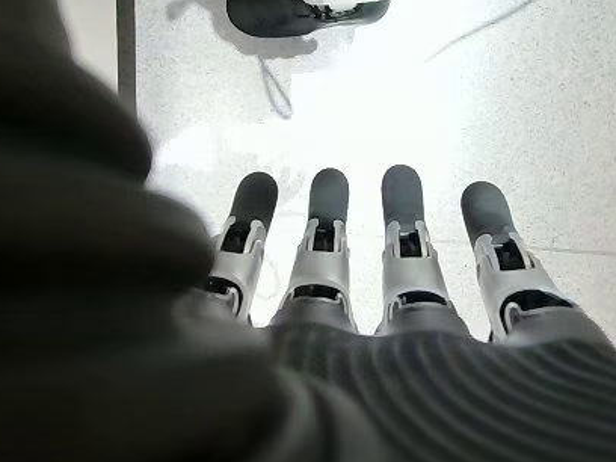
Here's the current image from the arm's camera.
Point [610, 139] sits 49.1cm from the camera.
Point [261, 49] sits 51.0cm from the camera.
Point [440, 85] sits 50.0cm from the camera.
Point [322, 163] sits 54.5cm from the camera.
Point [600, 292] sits 53.9cm from the camera.
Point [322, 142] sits 53.7cm from the camera.
